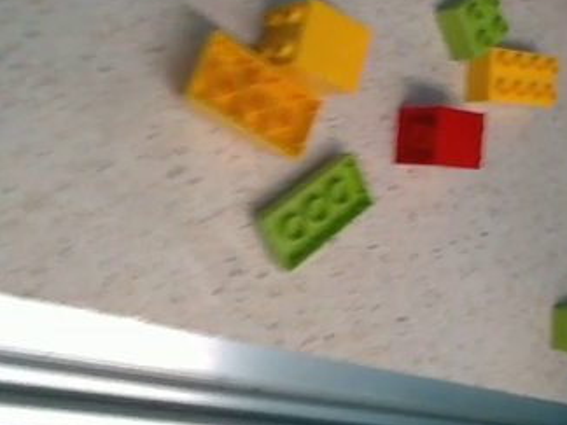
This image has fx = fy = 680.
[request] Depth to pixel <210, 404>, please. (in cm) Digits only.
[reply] 33.5
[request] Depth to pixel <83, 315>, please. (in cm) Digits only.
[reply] 29.3
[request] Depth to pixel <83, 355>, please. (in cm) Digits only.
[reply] 29.5
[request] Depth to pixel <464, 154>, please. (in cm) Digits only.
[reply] 37.1
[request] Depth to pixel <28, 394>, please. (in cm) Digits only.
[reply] 28.6
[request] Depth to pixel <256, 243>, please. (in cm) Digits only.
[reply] 33.7
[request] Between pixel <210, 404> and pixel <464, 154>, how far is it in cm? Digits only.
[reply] 18.8
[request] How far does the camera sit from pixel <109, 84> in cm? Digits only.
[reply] 28.8
